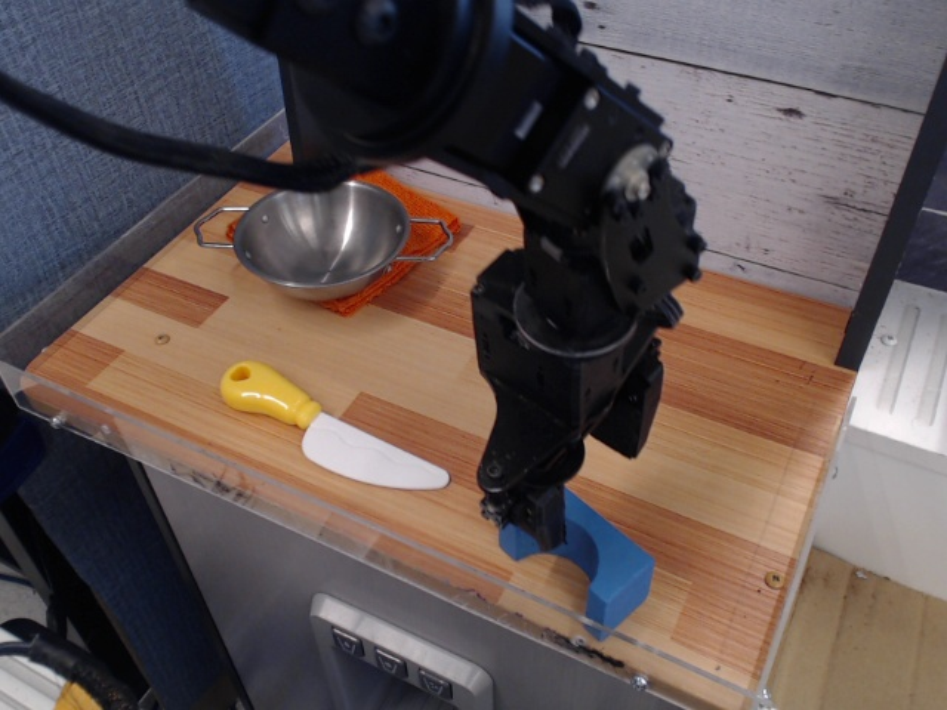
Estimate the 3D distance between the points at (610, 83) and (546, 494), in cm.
15.7
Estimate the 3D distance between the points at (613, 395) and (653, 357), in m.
0.04
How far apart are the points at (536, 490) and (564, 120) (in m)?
0.15
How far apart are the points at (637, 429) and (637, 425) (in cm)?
0.3
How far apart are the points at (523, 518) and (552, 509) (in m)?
0.01
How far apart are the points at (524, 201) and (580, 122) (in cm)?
2.2
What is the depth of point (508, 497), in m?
0.32
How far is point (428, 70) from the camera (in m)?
0.16
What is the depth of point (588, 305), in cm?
26.4
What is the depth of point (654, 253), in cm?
25.4
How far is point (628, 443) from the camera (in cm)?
37.6
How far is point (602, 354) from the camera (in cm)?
27.8
